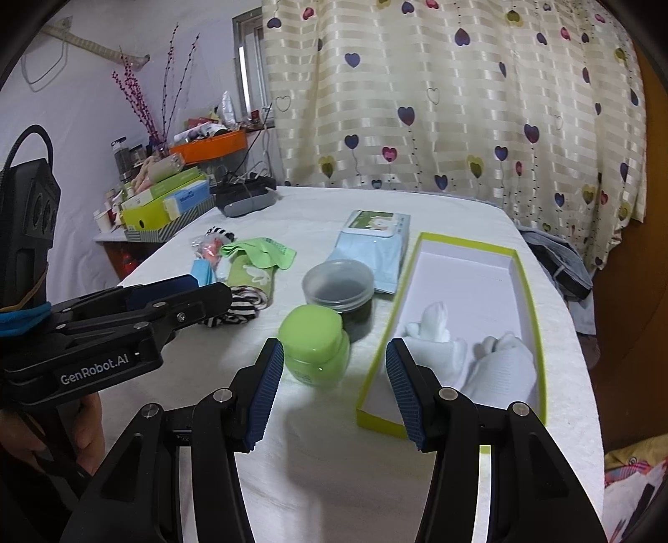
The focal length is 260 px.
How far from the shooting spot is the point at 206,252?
37.3 cm

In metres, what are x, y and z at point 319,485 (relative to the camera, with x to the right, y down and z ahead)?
(-0.009, 0.150, 0.143)

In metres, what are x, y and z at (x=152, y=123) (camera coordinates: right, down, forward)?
(-0.781, -0.683, 0.755)

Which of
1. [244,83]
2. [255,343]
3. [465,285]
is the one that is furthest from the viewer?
[244,83]

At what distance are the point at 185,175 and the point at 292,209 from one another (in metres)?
0.406

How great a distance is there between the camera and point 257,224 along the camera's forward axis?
20.37 inches

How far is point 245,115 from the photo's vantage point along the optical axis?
0.814 metres

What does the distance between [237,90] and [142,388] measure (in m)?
1.017

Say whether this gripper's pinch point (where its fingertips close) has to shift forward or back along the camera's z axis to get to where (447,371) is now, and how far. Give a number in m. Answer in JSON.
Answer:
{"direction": "forward", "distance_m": 0.042}

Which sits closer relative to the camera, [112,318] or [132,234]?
[112,318]

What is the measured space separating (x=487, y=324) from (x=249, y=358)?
0.852 ft

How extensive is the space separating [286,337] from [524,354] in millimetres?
186

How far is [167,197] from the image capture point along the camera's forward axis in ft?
1.892

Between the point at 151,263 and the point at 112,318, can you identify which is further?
the point at 151,263

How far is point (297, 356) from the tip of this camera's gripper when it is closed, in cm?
7.0

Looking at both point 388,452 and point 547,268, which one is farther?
point 547,268

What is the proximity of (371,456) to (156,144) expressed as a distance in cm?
126.1

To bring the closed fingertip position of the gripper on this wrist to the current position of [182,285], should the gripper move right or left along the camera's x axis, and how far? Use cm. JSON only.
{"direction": "left", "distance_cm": 11.4}

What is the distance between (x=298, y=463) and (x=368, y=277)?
175 mm

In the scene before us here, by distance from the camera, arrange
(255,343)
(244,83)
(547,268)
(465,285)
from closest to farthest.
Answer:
(255,343), (465,285), (547,268), (244,83)

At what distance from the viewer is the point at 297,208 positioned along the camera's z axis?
1.847 ft

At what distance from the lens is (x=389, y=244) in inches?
11.21

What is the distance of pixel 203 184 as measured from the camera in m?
0.645

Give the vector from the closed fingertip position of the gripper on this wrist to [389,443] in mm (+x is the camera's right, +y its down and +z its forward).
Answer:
(43, 89, 37)

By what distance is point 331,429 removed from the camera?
0.597 feet

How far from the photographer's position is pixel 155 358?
0.082 metres

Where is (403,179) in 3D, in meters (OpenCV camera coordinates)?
(0.232, -0.324, 0.763)
